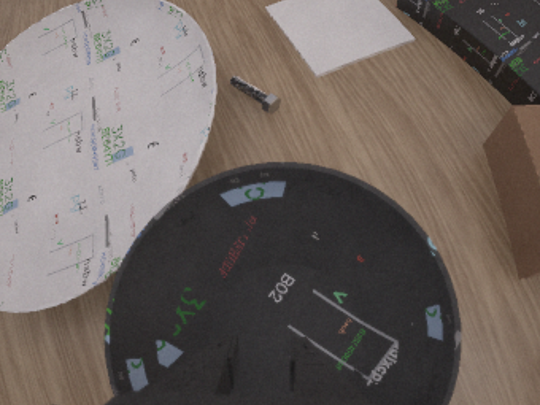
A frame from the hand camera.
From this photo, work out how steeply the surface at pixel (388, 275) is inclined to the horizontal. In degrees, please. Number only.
51
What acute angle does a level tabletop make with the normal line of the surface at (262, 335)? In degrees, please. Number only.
90
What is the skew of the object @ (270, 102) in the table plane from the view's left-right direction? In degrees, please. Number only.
41
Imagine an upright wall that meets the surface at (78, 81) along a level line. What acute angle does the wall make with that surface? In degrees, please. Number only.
90
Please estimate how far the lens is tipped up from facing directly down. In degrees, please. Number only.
21
